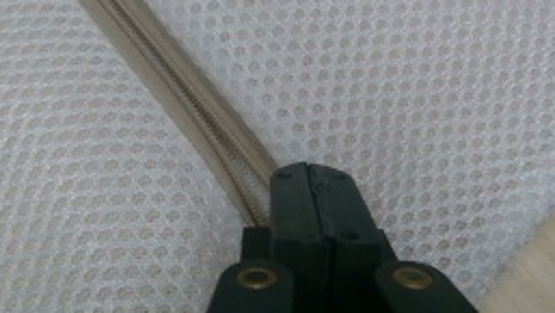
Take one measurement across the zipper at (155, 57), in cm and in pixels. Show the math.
Real size ≈ 1.3 cm
Opposite edges: (136, 73), (176, 42)
Size in the image = √((176 - 136)² + (73 - 42)²) = 51 px
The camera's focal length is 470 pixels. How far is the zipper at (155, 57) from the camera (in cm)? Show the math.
Distance from the camera = focal length · real size / size in the image = 470 · 1.3 / 51 = 12.0 cm
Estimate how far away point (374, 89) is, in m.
0.107
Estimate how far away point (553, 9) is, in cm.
13.1
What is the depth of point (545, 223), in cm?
11.7
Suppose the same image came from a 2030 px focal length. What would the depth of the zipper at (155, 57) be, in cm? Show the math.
Distance from the camera = focal length · real size / size in the image = 2030 · 1.3 / 51 = 51.7 cm
